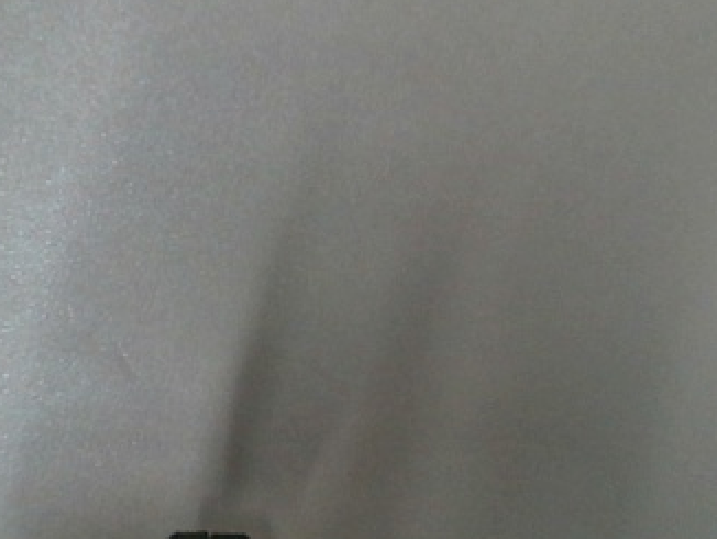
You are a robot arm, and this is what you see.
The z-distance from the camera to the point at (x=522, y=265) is 175 mm.
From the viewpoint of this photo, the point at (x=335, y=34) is 170 mm away.
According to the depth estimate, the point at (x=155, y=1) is 164 mm from the camera.
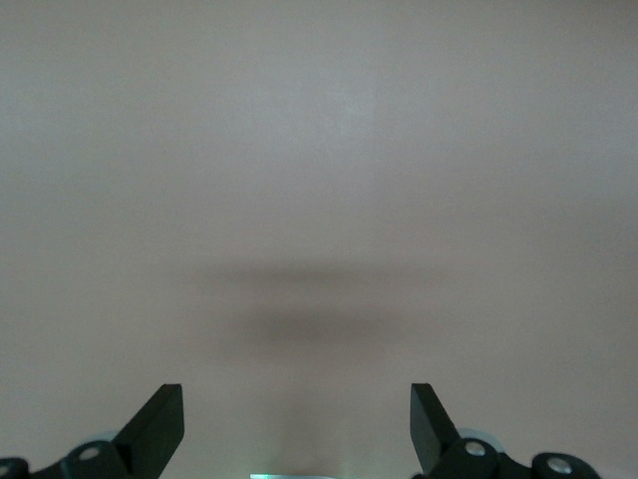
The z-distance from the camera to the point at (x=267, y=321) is 626 mm.
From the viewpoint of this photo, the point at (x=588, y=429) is 652 mm away.
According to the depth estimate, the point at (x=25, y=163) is 586 mm from the camera.
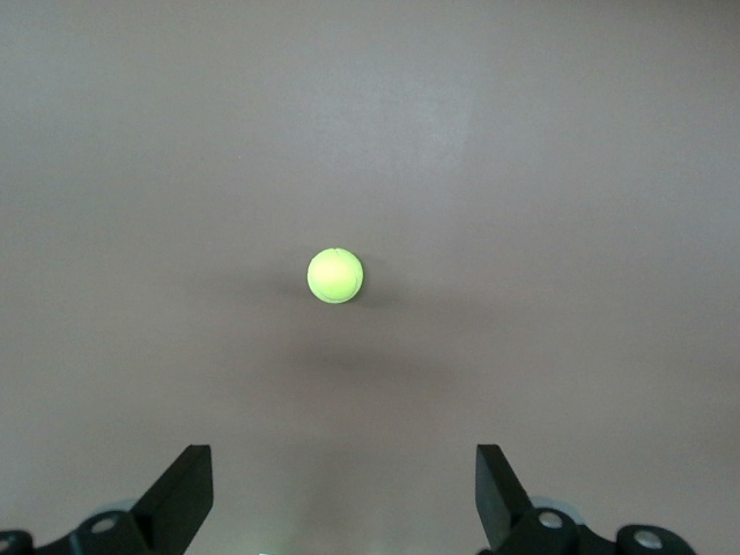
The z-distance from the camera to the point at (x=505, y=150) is 529 mm.
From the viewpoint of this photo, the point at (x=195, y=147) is 544 mm away.
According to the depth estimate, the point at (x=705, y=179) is 524 mm from the camera.
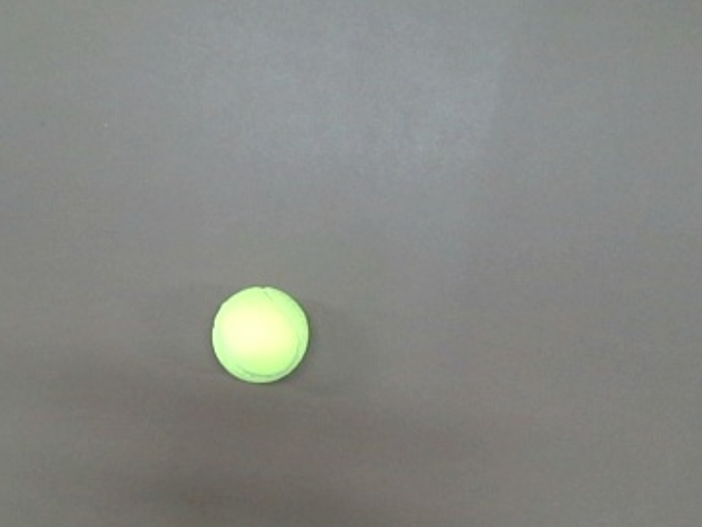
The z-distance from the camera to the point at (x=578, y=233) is 554 mm.
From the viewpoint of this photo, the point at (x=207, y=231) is 543 mm away.
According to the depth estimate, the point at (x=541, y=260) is 554 mm from the camera.
